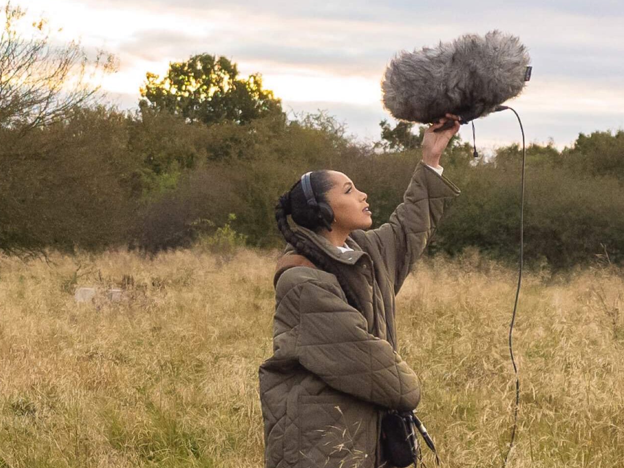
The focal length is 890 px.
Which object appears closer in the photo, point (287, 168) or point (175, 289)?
point (175, 289)

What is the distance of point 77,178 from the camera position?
18.0 meters

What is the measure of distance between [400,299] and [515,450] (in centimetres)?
775

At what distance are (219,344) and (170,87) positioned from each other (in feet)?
150

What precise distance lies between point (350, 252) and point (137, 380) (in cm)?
462

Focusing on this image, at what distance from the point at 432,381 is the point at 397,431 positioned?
406 centimetres

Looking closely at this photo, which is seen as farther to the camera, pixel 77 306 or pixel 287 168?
pixel 287 168

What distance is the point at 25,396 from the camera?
21.2ft

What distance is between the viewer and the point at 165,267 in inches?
841

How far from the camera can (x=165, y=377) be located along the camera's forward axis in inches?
293

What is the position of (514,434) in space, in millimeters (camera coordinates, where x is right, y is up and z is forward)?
(1018, -1009, 4404)

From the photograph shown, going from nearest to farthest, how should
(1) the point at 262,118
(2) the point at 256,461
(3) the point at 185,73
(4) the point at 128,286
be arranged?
(2) the point at 256,461 < (4) the point at 128,286 < (1) the point at 262,118 < (3) the point at 185,73

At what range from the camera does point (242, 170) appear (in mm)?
29323

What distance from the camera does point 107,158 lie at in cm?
1906

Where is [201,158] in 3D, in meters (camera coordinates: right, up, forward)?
(-4.83, 3.29, 38.98)

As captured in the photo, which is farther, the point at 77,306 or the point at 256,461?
the point at 77,306

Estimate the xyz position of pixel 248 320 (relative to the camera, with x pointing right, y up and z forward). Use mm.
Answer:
(-798, -1078, 11134)

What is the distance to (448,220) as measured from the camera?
78.9ft

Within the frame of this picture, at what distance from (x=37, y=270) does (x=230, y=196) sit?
8.72 metres

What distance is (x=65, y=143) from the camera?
704 inches

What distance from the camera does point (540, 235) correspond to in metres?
23.0

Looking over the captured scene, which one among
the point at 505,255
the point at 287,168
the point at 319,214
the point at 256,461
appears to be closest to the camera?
the point at 319,214

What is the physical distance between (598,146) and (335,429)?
26.6 m
